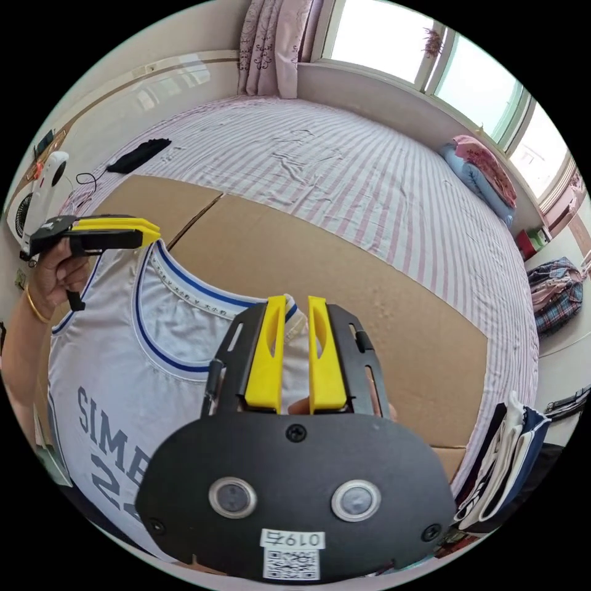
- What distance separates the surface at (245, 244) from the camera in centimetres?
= 30.7
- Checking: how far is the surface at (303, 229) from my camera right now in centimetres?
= 33.3
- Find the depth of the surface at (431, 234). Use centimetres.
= 43.4
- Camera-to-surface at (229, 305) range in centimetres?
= 26.5
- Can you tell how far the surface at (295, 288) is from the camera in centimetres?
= 28.5
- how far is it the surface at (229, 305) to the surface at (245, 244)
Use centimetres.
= 12.0
